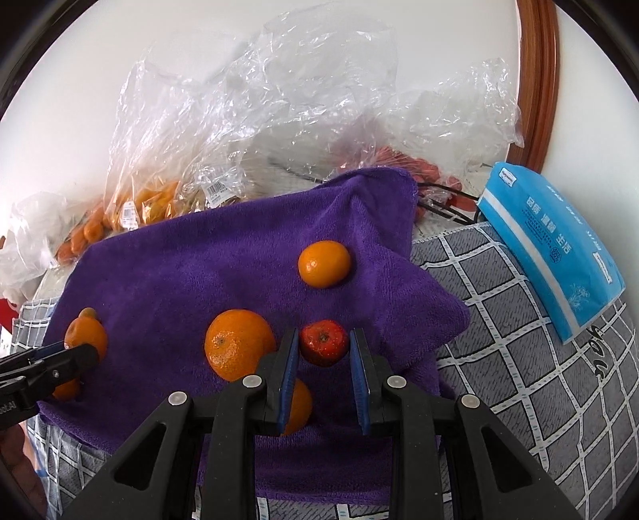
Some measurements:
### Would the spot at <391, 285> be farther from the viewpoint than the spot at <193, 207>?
no

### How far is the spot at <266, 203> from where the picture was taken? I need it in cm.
20.6

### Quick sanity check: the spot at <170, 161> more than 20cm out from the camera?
yes

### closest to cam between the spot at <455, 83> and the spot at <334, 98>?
spot at <334, 98>

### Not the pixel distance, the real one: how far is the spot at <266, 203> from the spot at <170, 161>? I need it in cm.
17.3

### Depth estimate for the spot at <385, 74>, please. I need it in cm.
13.6

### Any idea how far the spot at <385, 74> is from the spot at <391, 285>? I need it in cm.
15.7

